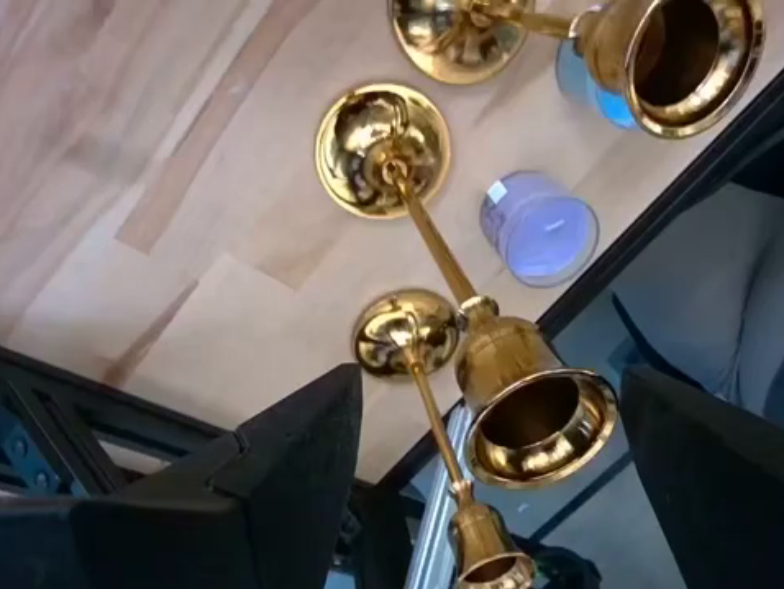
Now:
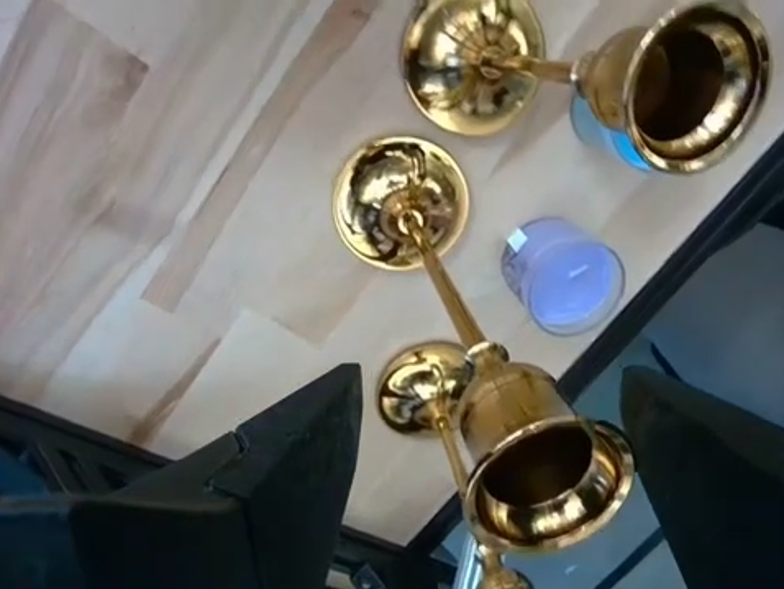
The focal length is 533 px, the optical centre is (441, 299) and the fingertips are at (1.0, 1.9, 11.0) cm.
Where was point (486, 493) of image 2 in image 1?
[483, 436]
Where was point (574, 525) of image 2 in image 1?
[562, 463]
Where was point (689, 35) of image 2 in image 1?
[691, 3]
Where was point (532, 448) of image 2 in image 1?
[525, 397]
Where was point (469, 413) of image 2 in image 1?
[465, 364]
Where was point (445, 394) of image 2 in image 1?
[419, 341]
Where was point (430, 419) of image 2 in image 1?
[405, 364]
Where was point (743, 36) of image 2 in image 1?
[742, 9]
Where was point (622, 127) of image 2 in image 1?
[620, 89]
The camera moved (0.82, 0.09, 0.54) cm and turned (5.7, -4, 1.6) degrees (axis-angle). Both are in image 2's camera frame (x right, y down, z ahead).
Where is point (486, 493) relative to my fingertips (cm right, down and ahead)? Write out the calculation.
In image 1: (483, 436)
Lens distortion: small
Corrected for the turn = (483, 436) rotated by (-5.7, 4, -1.6) degrees = (527, 494)
Disparity in x = 527 - 486 = 41 px
Pixels from centre = 527 - 441 = 86 px
Depth = (focal length × move right - pixels from centre × move ahead) / disparity = (533 × 0.82 - 86 × 0.54) / 41 = (437.06 - 46.44) / 41 = 390.62 / 41 = 9.5 cm
Right of the camera = (x - centre x) × depth / focal length = (486 - 441) × 9.5 / 533 = 0.8 cm
Down from the camera = (y - centre y) × depth / focal length = (493 - 299) × 9.5 / 533 = 3.5 cm
From the fingertips = (right, down, depth) - fingertips = (0.8, 3.5, 9.5) - (1.0, 1.9, 11.0) = (-0.2, 1.6, -1.5) cm
Between the fingers? yes
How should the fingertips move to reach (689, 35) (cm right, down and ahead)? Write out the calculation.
In image 1: (691, 3)
Lens distortion: small
Corrected for the turn = (691, 3) rotated by (-5.7, 4, -1.6) degrees = (716, 53)
Disparity in x = 716 - 689 = 27 px
Pixels from centre = 716 - 441 = 275 px
Depth = (focal length × move right - pixels from centre × move ahead) / disparity = (533 × 0.82 - 275 × 0.54) / 27 = (437.06 - 148.5) / 27 = 288.56 / 27 = 10.7 cm
Right of the camera = (x - centre x) × depth / focal length = (689 - 441) × 10.7 / 533 = 5.0 cm
Down from the camera = (y - centre y) × depth / focal length = (35 - 299) × 10.7 / 533 = -5.3 cm
From the fingertips = (right, down, depth) - fingertips = (5.0, -5.3, 10.7) - (1.0, 1.9, 11.0) = (4.0, -7.2, -0.3) cm
Between the fingers? no
